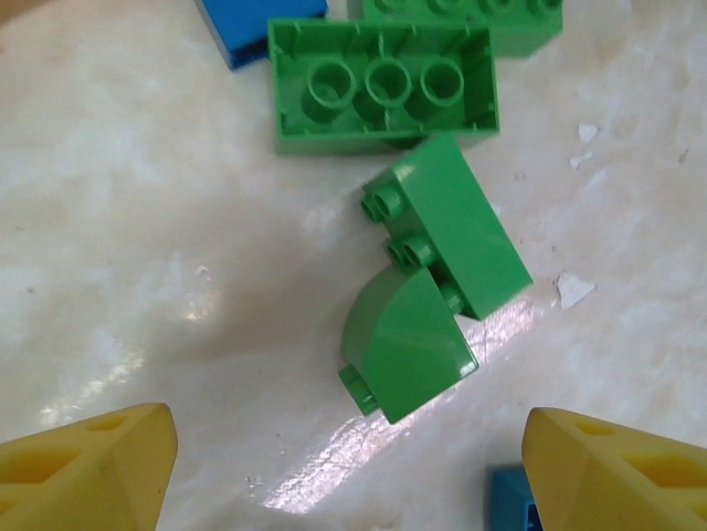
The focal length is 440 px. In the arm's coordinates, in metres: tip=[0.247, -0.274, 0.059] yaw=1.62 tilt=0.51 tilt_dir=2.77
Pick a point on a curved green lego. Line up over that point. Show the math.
Curved green lego: pixel (405, 349)
Going straight down, the gripper lands at: (317, 376)
Gap right in the image ≈ 0.018 m
Gap up in the image ≈ 0.014 m
Image right, in the arm's axes = (cos(yaw), sin(yaw)) = (cos(1.62), sin(1.62)) = (-0.049, 0.999)
Image up, in the arm's axes = (-sin(yaw), cos(yaw)) = (-0.999, -0.049)
Move = gap right * image right + gap up * image up = 0.018 * (-0.049, 0.999) + 0.014 * (-0.999, -0.049) = (-0.015, 0.017) m
Target = tip + move = (0.247, -0.274) + (-0.015, 0.017) = (0.232, -0.257) m
Length of the move = sqrt((-0.015)^2 + 0.017^2) = 0.023 m
Lined up to begin with (within 0.02 m)? 0.023 >= 0.02, so no
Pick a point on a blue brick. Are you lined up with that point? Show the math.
Blue brick: pixel (236, 22)
Going straight down, the gripper lands at: (317, 376)
Gap right in the image ≈ -0.026 m
Gap up in the image ≈ 0.101 m
Image right, in the arm's axes = (cos(yaw), sin(yaw)) = (cos(1.62), sin(1.62)) = (-0.049, 0.999)
Image up, in the arm's axes = (-sin(yaw), cos(yaw)) = (-0.999, -0.049)
Move = gap right * image right + gap up * image up = -0.026 * (-0.049, 0.999) + 0.101 * (-0.999, -0.049) = (-0.100, -0.031) m
Target = tip + move = (0.247, -0.274) + (-0.100, -0.031) = (0.147, -0.305) m
Length of the move = sqrt((-0.100)^2 + (-0.031)^2) = 0.105 m
Lined up (within 0.02 m)? 0.105 >= 0.02, so no
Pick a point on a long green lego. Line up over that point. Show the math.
Long green lego: pixel (365, 87)
Going straight down, the gripper lands at: (317, 376)
Gap right in the image ≈ 0.009 m
Gap up in the image ≈ 0.086 m
Image right, in the arm's axes = (cos(yaw), sin(yaw)) = (cos(1.62), sin(1.62)) = (-0.049, 0.999)
Image up, in the arm's axes = (-sin(yaw), cos(yaw)) = (-0.999, -0.049)
Move = gap right * image right + gap up * image up = 0.009 * (-0.049, 0.999) + 0.086 * (-0.999, -0.049) = (-0.086, 0.005) m
Target = tip + move = (0.247, -0.274) + (-0.086, 0.005) = (0.161, -0.269) m
Length of the move = sqrt((-0.086)^2 + 0.005^2) = 0.086 m
Lined up to begin with (within 0.02 m)? 0.086 >= 0.02, so no
